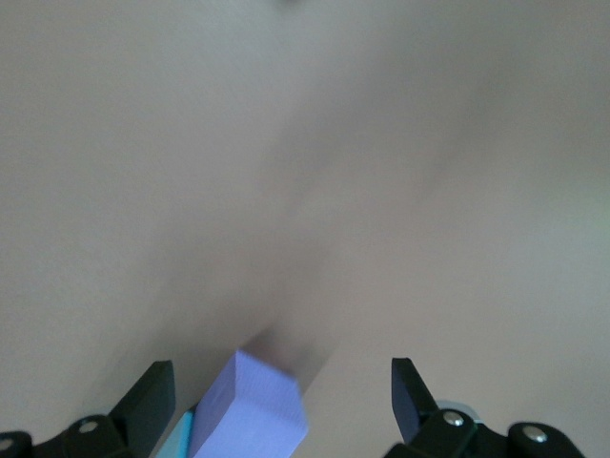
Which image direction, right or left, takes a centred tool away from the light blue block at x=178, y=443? right
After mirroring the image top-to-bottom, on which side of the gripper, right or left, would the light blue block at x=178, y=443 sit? left
